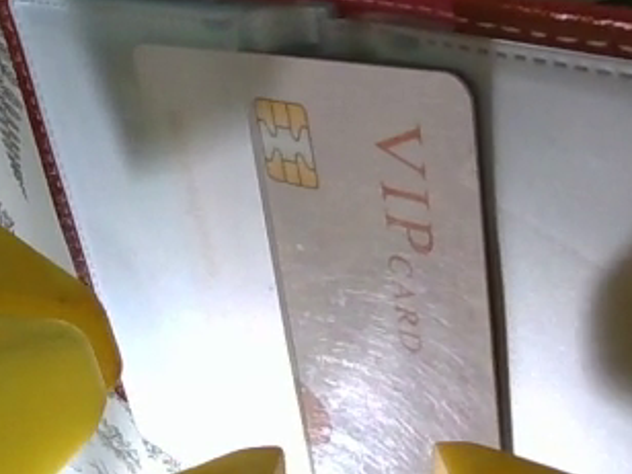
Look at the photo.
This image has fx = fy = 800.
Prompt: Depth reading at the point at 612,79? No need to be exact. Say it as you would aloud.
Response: seventy-two millimetres

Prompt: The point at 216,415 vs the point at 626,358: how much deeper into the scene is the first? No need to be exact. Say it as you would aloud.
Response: seventy-four millimetres

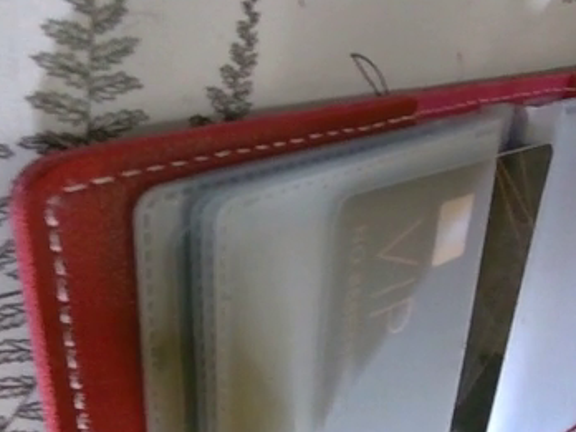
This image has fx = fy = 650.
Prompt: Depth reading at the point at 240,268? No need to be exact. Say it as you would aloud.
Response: eighty millimetres

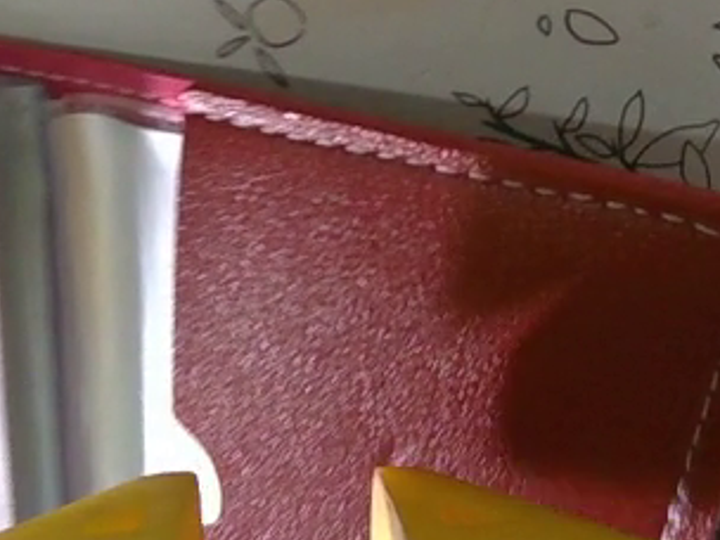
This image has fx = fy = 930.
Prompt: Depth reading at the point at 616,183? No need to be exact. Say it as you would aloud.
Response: ninety millimetres

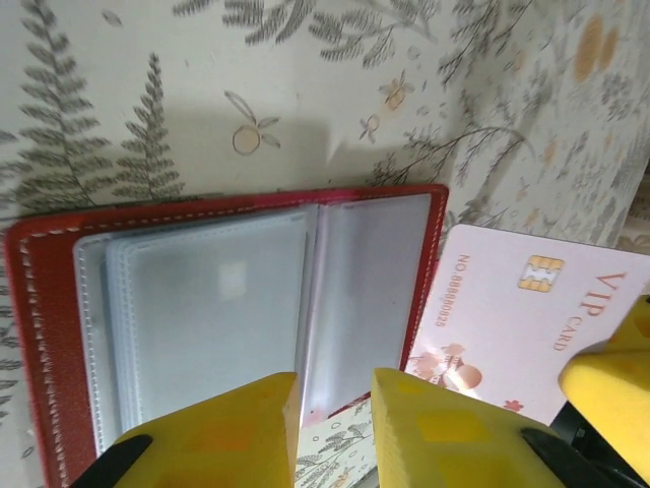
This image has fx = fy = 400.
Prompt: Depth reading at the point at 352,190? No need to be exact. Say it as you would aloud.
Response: one hundred forty-two millimetres

